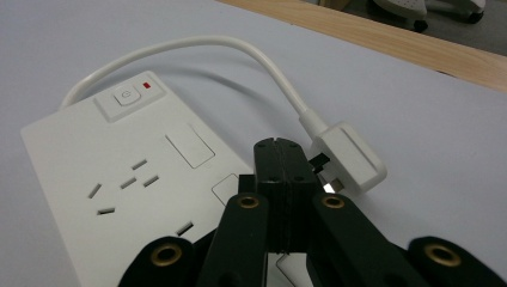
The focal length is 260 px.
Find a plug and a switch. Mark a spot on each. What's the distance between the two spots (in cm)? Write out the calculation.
Plug: at (354, 168), depth ≈ 11.9 cm
Switch: at (127, 96), depth ≈ 16.0 cm
Offset in the image plane ≈ 13.1 cm
Depth offset = 16.0 - 11.9 = 4.1 cm
Distance = sqrt(offset in the image plane^2 + depth offset^2) = sqrt(13.1^2 + 4.1^2) = 13.7 cm
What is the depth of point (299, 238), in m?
0.079
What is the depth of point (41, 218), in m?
0.141
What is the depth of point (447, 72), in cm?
24.6
